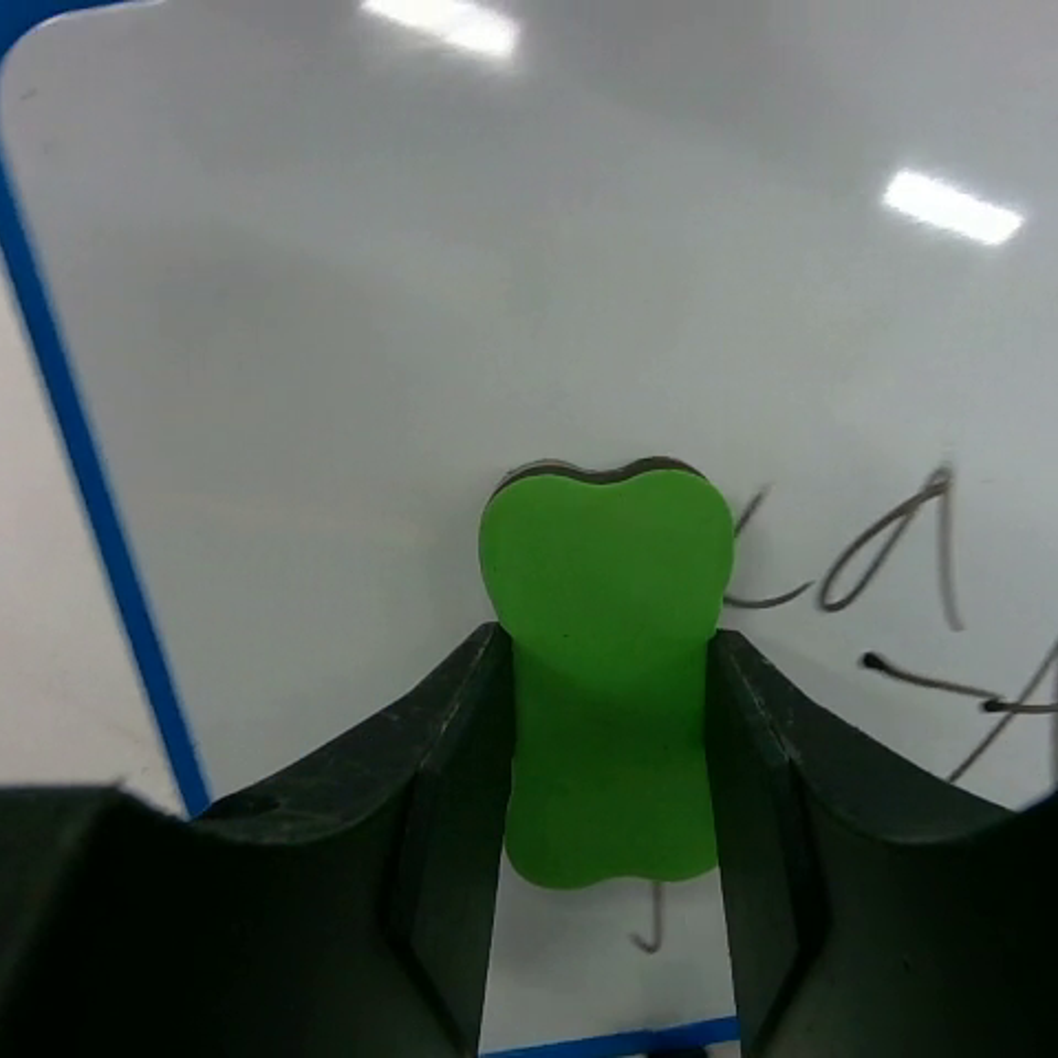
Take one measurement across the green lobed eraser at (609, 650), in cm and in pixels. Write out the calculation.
Actual size ≈ 6.7 cm
Opposite edges: (605, 476), (616, 879)
Apparent size = √((616 - 605)² + (879 - 476)²) = 403 px
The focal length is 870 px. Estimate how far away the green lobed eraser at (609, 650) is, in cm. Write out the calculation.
Distance = focal length × actual size / apparent size = 870 × 6.7 / 403 = 14.5 cm
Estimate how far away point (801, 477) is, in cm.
14.7
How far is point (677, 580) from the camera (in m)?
0.14
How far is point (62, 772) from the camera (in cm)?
22.8
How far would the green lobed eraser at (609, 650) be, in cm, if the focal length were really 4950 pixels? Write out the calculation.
Distance = focal length × actual size / apparent size = 4950 × 6.7 / 403 = 82.3 cm
